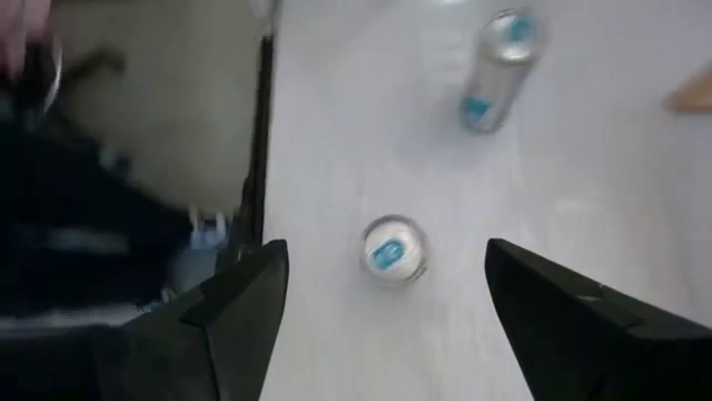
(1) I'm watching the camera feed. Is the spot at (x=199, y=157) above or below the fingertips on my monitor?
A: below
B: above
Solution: B
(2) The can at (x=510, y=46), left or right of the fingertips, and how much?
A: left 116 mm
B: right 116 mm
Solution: B
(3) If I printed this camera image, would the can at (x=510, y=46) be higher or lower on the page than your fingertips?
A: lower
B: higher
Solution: B
